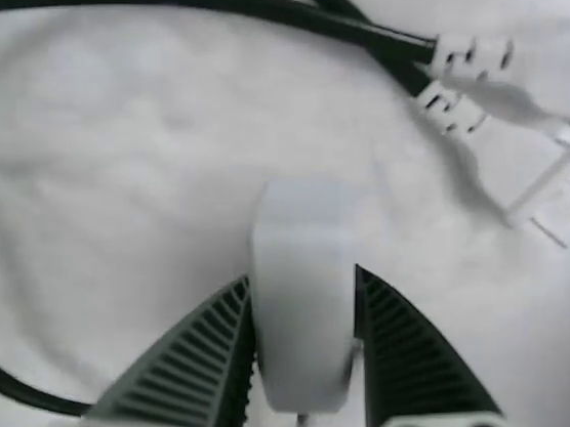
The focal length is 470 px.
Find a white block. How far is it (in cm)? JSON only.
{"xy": [299, 238], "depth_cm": 9.7}
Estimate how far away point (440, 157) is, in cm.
11.1
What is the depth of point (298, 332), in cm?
10.5
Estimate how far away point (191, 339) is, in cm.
9.6
